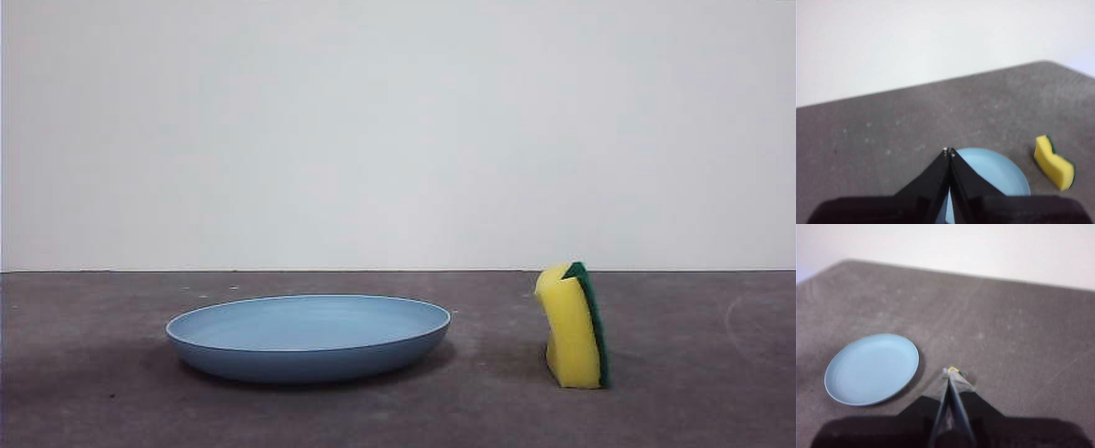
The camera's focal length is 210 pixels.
From the lens, the whole plate at x=870, y=369 is about 0.480 m away.
Between the point at x=990, y=282 and the point at x=1064, y=235, the lens is nearest to the point at x=1064, y=235.
The point at x=914, y=235 appears at a camera distance of 0.807 m.
In the depth comparison of the point at x=809, y=265 and the point at x=974, y=355, the closer one is the point at x=974, y=355.
Relative to the camera, the point at x=844, y=274 sits at a depth of 0.871 m.
A string stretched from the point at x=1014, y=359 to the whole plate at x=870, y=369 would measure 0.330 m.
The Euclidean distance from the point at x=990, y=282 to the point at x=914, y=235 measures 0.344 m.
